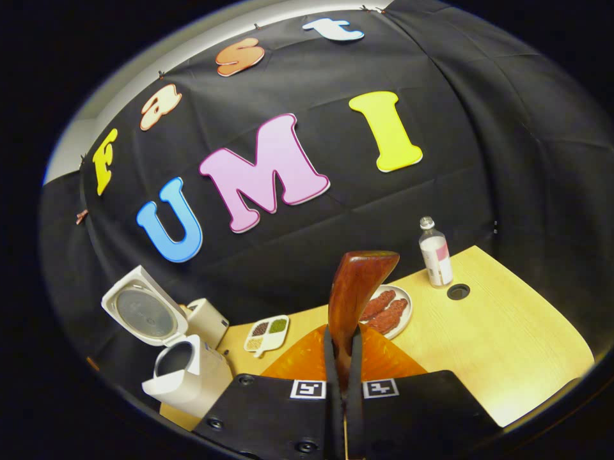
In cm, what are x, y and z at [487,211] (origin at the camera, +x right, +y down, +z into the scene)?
(66.1, -8.8, 54.0)

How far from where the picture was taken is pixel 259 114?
1.741 ft

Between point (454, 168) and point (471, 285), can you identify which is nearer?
point (471, 285)

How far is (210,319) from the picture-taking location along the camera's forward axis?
63.0 centimetres

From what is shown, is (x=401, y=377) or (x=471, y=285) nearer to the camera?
(x=401, y=377)

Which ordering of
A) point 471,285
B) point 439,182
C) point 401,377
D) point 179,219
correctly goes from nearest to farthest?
1. point 401,377
2. point 471,285
3. point 439,182
4. point 179,219

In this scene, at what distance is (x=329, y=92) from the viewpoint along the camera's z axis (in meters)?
0.49

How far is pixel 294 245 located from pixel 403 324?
41.8cm

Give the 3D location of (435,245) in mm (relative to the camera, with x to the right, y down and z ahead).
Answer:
(257, 34, 353)

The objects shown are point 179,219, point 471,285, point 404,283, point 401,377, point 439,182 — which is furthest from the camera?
point 179,219

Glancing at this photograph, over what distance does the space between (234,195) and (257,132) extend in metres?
0.23

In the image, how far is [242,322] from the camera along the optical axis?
785mm

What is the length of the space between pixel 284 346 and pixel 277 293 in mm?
267

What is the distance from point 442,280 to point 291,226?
0.45 m

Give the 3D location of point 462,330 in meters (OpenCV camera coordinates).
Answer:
(0.277, 0.215, 0.254)

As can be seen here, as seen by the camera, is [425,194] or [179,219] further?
[179,219]

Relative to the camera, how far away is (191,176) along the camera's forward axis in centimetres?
60.6

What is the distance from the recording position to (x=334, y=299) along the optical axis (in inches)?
4.26

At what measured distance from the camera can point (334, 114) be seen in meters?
0.51

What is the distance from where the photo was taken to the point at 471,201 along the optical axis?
1.771ft

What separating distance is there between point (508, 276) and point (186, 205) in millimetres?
972

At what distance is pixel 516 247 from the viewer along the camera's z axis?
0.46 meters

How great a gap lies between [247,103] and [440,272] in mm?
765
